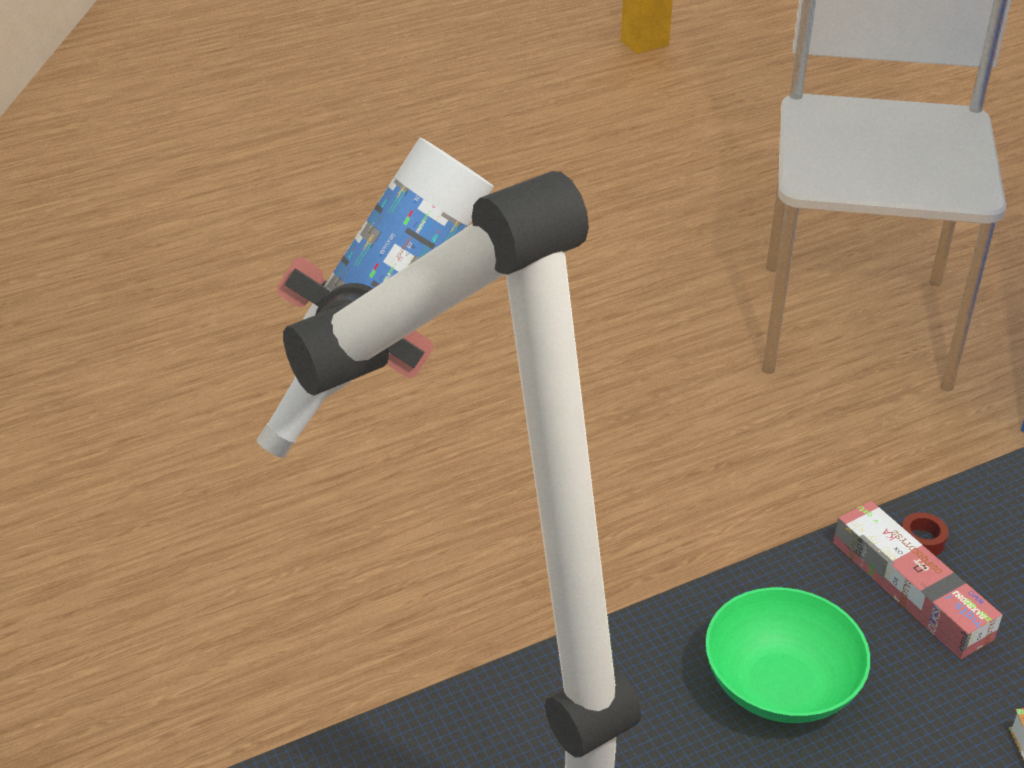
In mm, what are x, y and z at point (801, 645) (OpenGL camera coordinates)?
(286, -258, -1445)

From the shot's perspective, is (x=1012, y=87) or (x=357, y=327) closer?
(x=357, y=327)

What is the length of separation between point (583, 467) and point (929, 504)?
702 mm

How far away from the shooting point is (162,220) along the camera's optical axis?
3630 millimetres

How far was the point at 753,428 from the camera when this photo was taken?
3.041 metres

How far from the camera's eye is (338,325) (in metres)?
1.019

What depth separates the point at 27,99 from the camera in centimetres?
408.8

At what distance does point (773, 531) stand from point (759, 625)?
138.9 centimetres

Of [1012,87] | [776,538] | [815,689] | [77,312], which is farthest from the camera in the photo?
[1012,87]

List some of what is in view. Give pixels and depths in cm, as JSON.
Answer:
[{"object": "box", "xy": [917, 579], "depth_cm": 146.8}]

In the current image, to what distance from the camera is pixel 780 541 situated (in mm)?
2796

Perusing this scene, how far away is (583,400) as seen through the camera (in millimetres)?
3109

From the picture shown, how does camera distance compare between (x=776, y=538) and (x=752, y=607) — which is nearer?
(x=752, y=607)

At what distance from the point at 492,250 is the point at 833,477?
210.3 centimetres

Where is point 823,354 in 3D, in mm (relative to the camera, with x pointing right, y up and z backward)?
(687, 65, -3225)

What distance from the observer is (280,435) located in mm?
1280

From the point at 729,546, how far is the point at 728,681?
1400 mm

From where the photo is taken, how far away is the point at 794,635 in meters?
1.450
